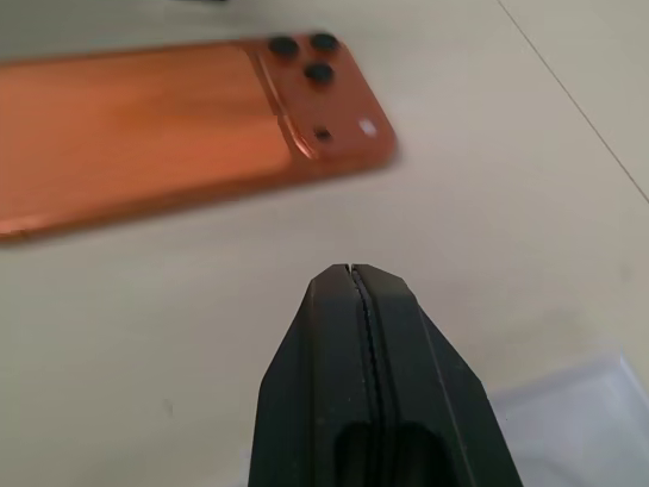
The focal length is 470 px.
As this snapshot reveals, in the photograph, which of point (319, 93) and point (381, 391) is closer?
point (381, 391)

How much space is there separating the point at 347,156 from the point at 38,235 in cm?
11.7

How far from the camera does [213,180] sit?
17.3 cm

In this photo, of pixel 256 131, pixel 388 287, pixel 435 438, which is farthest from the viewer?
pixel 256 131

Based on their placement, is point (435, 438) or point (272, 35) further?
point (272, 35)

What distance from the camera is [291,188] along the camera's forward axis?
189 mm

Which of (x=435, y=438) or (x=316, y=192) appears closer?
(x=435, y=438)

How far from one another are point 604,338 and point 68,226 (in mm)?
201

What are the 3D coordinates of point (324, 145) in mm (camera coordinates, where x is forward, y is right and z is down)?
(188, 0, -39)

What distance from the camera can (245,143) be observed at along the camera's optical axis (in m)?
0.18

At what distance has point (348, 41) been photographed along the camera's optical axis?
24.3 cm

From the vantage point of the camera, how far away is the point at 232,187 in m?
0.17

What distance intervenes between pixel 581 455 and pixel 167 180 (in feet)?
0.56

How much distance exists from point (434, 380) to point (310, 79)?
0.17 meters

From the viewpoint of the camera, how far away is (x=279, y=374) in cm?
6.8

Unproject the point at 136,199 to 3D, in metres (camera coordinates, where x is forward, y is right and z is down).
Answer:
(0.165, -0.067, -0.016)

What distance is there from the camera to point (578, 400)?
16.4cm

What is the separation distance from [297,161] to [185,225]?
0.161 ft

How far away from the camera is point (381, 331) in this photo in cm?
7.0

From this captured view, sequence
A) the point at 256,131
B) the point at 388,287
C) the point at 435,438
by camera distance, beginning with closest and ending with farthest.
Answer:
the point at 435,438 < the point at 388,287 < the point at 256,131

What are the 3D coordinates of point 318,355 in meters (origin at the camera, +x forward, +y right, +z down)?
(0.065, -0.001, 0.016)

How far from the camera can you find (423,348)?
6.9 centimetres
